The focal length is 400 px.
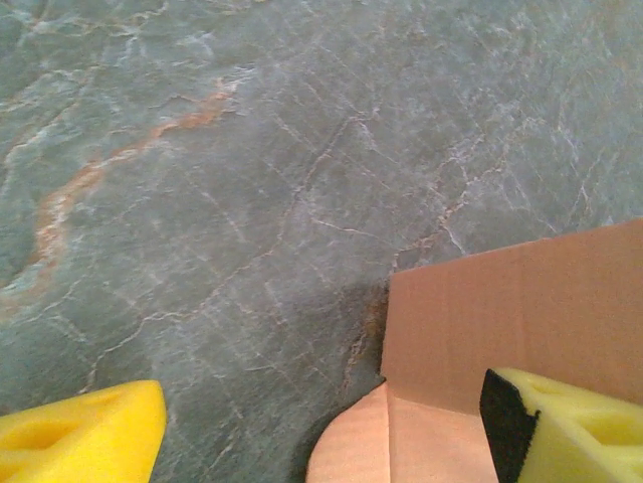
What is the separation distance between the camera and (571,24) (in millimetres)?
316

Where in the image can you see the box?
[512, 313]

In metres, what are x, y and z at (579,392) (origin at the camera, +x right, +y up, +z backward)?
(0.049, -0.028, -0.073)

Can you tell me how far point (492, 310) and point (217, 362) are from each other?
0.083 metres

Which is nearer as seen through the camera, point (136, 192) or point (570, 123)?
point (136, 192)

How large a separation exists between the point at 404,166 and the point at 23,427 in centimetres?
16.4

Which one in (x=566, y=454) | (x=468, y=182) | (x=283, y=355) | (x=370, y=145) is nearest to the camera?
(x=566, y=454)

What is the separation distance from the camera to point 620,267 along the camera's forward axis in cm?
7.6

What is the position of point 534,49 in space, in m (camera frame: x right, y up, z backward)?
(0.154, 0.136, -0.276)

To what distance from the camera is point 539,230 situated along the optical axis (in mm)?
226

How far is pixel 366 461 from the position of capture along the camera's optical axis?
0.126 metres

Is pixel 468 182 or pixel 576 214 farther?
pixel 576 214

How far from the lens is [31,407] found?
0.100 metres

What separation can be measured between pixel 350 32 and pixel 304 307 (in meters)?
0.134

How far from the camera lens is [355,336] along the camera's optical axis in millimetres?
151

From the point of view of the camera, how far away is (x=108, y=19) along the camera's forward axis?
0.437 feet

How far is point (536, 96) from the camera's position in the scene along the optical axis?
0.858 feet

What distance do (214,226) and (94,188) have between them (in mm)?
38
